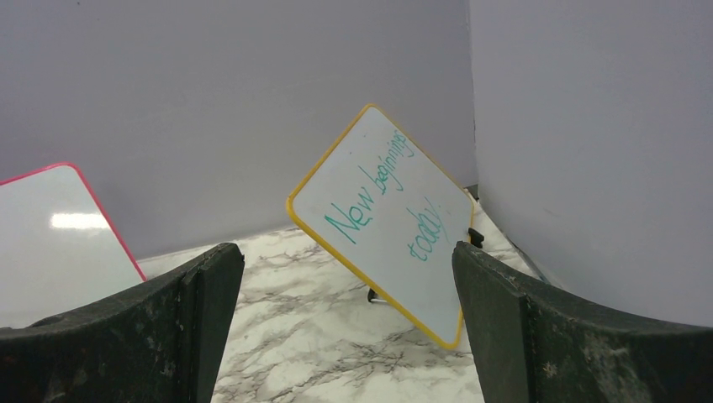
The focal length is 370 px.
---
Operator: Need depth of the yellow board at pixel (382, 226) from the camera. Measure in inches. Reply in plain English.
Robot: The yellow board at pixel (382, 226) lies at roughly 19.1 inches from the camera.
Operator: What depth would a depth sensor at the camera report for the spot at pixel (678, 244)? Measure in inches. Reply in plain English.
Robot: The estimated depth of the spot at pixel (678, 244) from the camera is 13.4 inches.
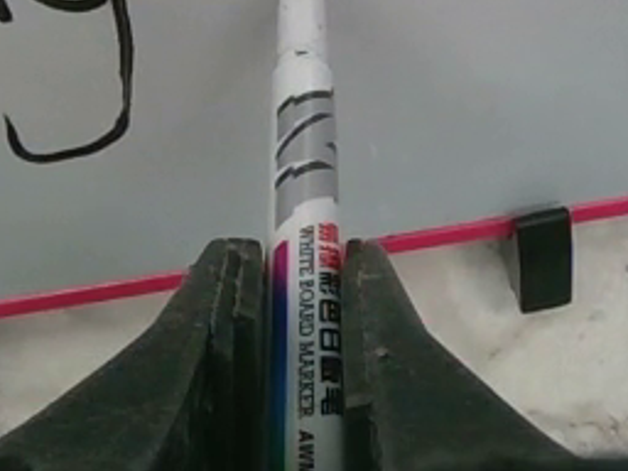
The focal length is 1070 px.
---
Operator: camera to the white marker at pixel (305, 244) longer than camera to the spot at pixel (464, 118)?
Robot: No.
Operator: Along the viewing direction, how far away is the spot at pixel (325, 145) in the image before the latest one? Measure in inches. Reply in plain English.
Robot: The depth of the spot at pixel (325, 145) in the image before the latest one is 29.8 inches.
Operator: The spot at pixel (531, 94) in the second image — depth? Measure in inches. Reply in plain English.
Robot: From where the picture was taken, the spot at pixel (531, 94) in the second image is about 8.7 inches away.
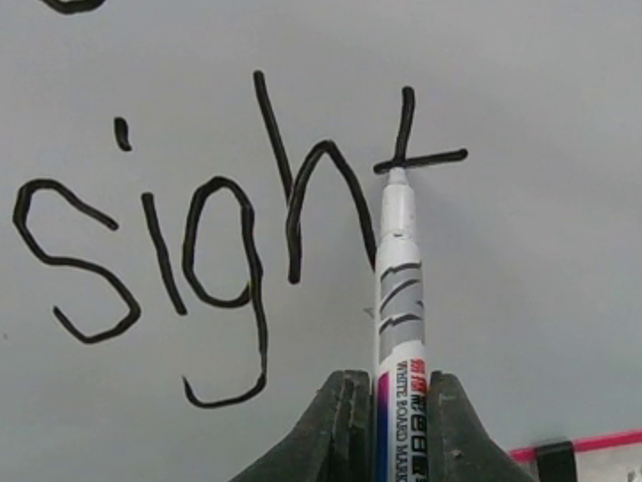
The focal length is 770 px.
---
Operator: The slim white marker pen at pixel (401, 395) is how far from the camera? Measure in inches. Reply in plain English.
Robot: The photo places the slim white marker pen at pixel (401, 395) at a depth of 5.2 inches.
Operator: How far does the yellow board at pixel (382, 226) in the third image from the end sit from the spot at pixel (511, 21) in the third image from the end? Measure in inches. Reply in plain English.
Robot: The spot at pixel (511, 21) in the third image from the end and the yellow board at pixel (382, 226) in the third image from the end are 14.2 inches apart.
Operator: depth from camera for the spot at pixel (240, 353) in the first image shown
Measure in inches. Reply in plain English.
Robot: In camera coordinates, the spot at pixel (240, 353) in the first image shown has a depth of 21.1 inches.
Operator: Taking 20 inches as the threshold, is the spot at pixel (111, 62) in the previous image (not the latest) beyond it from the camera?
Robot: No.
